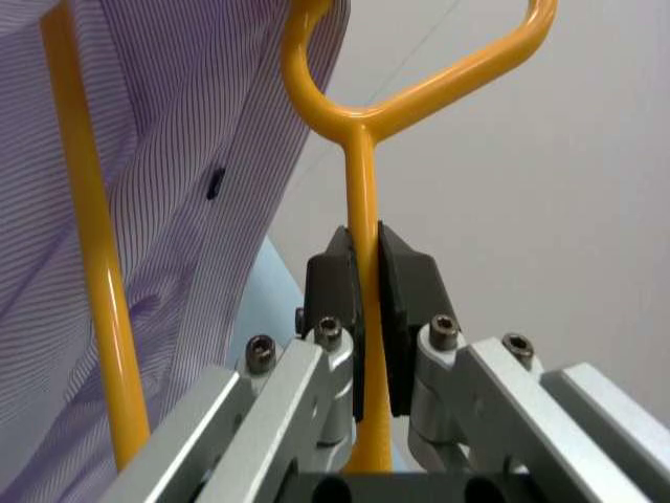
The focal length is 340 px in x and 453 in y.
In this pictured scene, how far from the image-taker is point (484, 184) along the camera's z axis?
0.577 meters

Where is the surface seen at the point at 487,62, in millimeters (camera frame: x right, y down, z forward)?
(61, -57, 134)

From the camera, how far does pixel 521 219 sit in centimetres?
56.7

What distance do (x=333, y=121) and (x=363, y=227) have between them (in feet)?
0.109

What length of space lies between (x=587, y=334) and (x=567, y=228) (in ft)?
0.429

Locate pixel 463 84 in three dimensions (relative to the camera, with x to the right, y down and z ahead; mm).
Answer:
(51, -49, 132)

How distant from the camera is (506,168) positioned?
0.573m

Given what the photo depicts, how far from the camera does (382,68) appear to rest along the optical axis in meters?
0.602

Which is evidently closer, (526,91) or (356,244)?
(356,244)

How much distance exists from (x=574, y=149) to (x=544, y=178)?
59mm

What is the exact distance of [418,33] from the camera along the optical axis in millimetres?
597

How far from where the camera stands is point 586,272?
0.549m

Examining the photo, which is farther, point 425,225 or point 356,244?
point 425,225

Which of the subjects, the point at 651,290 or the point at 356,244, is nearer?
the point at 356,244

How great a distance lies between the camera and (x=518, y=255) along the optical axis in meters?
0.564

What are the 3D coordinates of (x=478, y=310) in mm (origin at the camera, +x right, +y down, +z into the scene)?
(245, 71, 567)

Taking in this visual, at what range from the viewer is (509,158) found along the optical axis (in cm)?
57.3

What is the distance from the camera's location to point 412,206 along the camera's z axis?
0.591 m

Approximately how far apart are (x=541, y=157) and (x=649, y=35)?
0.713ft

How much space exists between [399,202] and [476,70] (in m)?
0.466

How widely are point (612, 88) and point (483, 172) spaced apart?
0.749 feet
